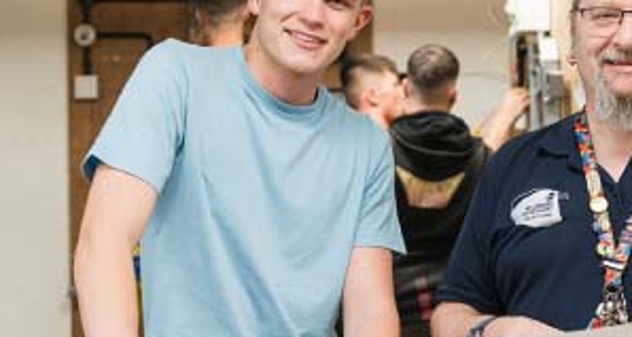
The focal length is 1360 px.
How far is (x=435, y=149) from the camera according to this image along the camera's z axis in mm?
4073

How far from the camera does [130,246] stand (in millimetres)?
1827

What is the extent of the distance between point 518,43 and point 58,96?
2360 millimetres

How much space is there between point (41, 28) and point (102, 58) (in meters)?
0.33

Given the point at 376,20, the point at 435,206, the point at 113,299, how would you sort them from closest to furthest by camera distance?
1. the point at 113,299
2. the point at 435,206
3. the point at 376,20

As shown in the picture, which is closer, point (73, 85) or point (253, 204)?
point (253, 204)

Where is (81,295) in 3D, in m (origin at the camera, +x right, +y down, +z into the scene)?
(-0.31, 0.17, 1.83)

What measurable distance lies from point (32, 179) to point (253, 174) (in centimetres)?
461

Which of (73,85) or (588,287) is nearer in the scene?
(588,287)

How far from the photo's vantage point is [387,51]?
6.31 meters

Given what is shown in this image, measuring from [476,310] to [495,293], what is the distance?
0.04 m

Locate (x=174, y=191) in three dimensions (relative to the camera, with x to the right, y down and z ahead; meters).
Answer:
(-0.20, 0.03, 1.93)

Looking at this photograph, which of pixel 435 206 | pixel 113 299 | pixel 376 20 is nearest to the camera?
pixel 113 299

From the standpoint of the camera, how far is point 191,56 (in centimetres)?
201

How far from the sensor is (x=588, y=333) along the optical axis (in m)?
1.45

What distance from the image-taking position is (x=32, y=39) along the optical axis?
20.9 feet

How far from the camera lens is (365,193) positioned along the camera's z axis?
2.03 meters

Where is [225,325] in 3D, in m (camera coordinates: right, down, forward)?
(-0.13, 0.22, 1.91)

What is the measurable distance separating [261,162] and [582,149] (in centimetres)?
45

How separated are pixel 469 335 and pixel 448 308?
4.9 inches

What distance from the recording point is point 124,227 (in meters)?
1.82

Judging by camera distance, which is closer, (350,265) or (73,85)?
(350,265)

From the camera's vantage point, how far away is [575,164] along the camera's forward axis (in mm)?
1894
